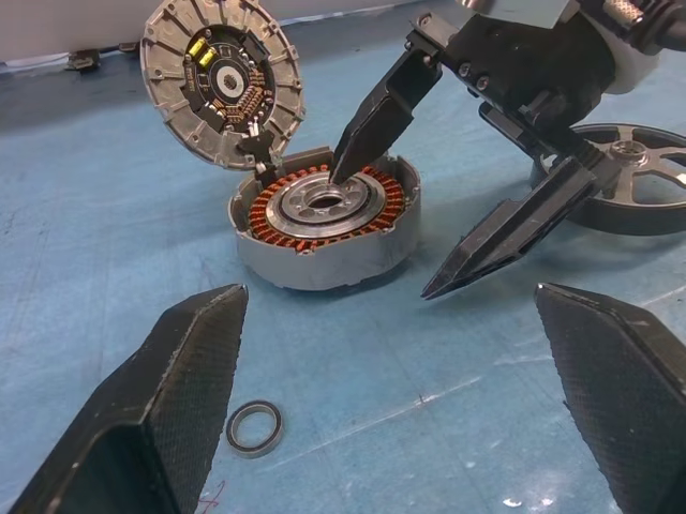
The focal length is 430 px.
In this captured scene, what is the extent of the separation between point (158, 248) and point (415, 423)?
0.178m

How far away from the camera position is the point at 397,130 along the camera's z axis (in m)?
0.195

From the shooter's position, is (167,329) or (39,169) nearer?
(167,329)

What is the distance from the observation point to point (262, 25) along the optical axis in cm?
22.6

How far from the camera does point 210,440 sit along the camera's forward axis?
3.15 inches

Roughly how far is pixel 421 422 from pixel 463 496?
2.6 cm

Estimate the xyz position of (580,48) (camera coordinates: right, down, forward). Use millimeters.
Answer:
(78, -70, 139)

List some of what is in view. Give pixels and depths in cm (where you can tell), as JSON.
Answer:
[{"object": "motor housing", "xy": [322, 230], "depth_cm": 19.5}, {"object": "spoked rotor", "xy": [632, 178], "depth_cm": 20.1}, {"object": "small dark ring", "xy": [254, 427]}, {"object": "lid", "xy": [223, 80], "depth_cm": 22.2}, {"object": "blue sheet", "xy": [130, 214], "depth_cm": 27.7}]

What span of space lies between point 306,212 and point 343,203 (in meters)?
0.019

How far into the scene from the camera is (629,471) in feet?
0.229

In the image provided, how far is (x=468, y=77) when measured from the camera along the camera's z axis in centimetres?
16.0

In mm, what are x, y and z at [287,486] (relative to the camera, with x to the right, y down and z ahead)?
(-18, 74, 134)

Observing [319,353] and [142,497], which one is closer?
[142,497]

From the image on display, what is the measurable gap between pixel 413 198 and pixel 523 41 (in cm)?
8.1

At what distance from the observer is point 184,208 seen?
27.5 centimetres

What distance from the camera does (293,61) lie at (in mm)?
238

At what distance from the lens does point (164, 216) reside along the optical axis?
269 millimetres
